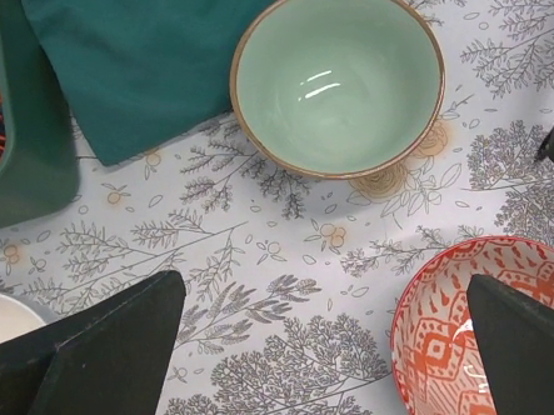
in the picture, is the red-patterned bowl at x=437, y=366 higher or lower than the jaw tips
lower
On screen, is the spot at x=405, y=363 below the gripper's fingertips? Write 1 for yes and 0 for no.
1
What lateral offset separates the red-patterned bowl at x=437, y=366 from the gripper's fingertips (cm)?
6.4 cm to the right
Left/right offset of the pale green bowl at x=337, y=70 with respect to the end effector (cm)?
0.5 cm to the right
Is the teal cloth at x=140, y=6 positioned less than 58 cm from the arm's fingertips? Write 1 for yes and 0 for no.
1
